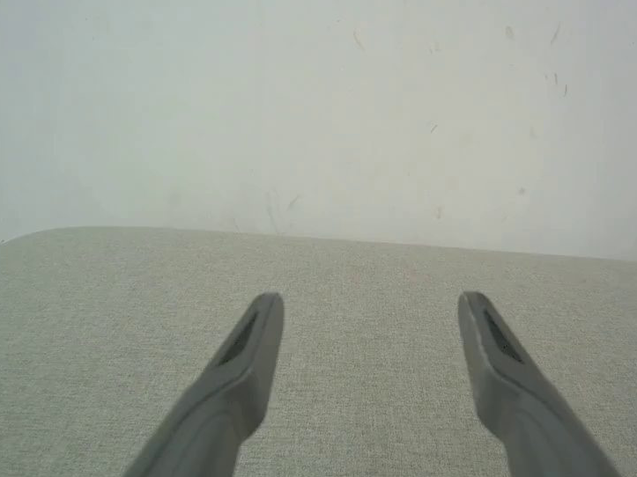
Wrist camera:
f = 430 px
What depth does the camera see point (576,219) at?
651 mm
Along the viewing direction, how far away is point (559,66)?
550 mm
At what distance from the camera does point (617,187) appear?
619 mm
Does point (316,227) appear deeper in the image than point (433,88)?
yep
